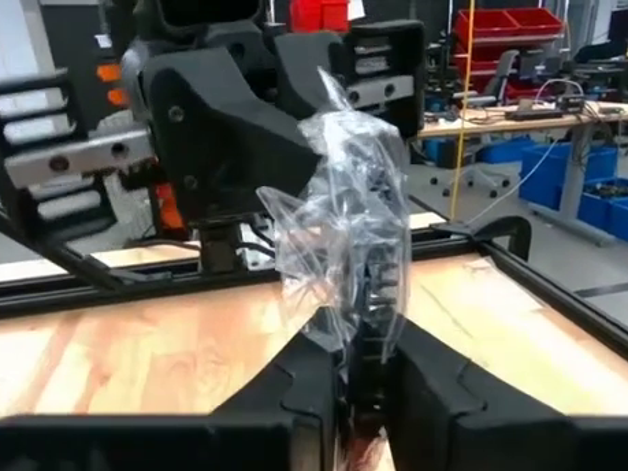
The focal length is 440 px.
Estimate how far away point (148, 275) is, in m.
0.561
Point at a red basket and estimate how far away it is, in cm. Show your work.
Position in the image: (537, 21)
Endpoints: (516, 21), (561, 21)
Size in the image = 561 - 516 = 45 px
Actual size ≈ 44.6 cm
Distance from the camera = focal length × actual size / size in the image = 440 × 44.6 / 45 = 436.1 cm
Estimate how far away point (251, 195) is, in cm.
15.0
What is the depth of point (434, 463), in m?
0.064
